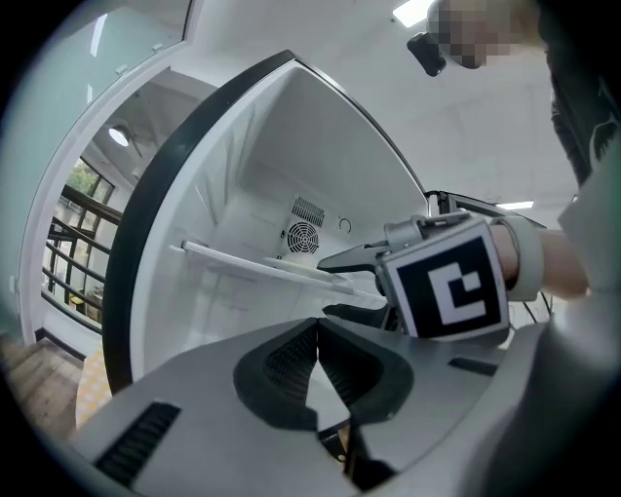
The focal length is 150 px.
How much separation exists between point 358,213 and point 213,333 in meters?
0.441

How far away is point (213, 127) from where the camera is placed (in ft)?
0.222

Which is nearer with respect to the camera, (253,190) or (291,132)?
(291,132)

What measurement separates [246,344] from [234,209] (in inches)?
9.90

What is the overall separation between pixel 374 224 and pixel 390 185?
133mm

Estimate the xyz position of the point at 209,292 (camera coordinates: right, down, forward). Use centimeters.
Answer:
(-18.0, 7.9, 22.7)

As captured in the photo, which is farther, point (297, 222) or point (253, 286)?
point (297, 222)

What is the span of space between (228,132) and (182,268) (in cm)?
11.3

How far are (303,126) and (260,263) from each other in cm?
25.2

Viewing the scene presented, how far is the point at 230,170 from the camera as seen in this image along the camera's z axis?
14.1cm

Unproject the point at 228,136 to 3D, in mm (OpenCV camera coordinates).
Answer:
(-60, -82, 84)

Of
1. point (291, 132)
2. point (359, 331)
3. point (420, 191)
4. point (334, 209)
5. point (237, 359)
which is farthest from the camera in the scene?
point (334, 209)

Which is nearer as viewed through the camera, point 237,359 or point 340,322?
point 237,359

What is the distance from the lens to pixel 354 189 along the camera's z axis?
31.1 cm

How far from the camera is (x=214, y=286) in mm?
234

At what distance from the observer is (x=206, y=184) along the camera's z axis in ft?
0.296

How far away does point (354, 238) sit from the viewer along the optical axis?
42.1cm

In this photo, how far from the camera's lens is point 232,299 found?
0.249 m

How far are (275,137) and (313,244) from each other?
0.231 metres

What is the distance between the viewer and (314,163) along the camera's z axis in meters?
0.263

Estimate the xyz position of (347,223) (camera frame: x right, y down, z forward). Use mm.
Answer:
(107, -72, 413)

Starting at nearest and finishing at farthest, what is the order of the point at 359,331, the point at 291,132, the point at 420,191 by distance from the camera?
the point at 359,331 < the point at 291,132 < the point at 420,191

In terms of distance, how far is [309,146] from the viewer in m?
0.227
